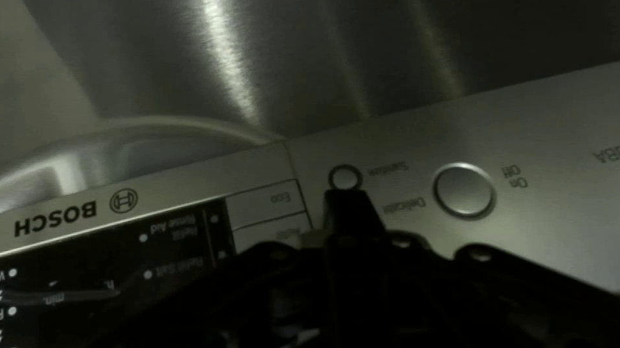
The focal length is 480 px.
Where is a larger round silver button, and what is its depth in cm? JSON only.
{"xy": [464, 189], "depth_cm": 18.1}
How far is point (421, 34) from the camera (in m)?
0.250
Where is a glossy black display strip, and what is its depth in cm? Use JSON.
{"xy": [58, 302], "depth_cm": 17.7}
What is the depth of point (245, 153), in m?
0.198
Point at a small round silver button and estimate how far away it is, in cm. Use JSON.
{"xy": [344, 177], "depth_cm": 18.7}
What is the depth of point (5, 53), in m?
0.291
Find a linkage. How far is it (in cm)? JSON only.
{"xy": [188, 307], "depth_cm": 9.9}
